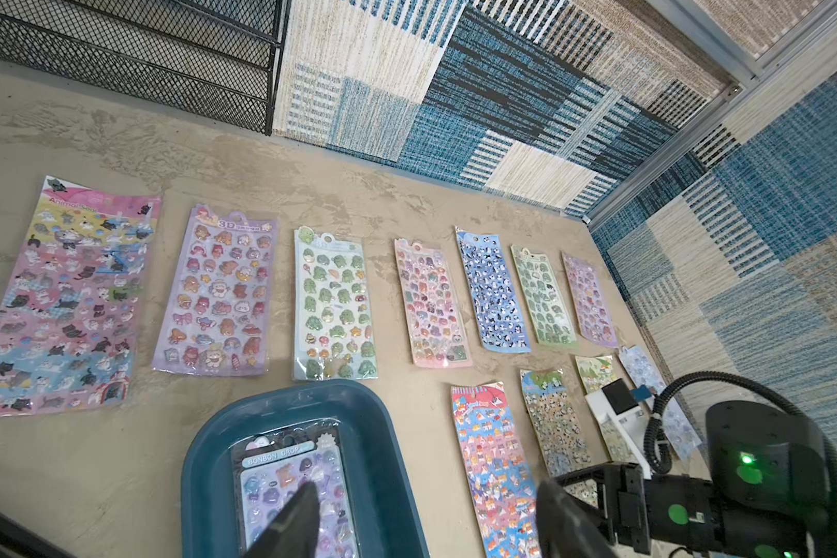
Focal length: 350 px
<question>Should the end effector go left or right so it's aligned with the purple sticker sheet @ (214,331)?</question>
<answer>The purple sticker sheet @ (214,331)? left.</answer>
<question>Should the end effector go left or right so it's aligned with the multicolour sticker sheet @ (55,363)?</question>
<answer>The multicolour sticker sheet @ (55,363)? left.</answer>
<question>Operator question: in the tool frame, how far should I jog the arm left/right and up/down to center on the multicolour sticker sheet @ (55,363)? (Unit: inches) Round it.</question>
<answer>You'd move 12 inches left and 3 inches down.</answer>
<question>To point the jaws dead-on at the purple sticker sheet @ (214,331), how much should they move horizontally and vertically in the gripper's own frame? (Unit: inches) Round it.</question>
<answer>Move the gripper 9 inches left and 4 inches down.</answer>
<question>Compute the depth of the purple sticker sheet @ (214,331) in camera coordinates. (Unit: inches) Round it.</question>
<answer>Roughly 14 inches from the viewpoint.</answer>
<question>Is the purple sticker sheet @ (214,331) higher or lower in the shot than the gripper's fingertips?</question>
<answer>The purple sticker sheet @ (214,331) is higher in the shot.</answer>
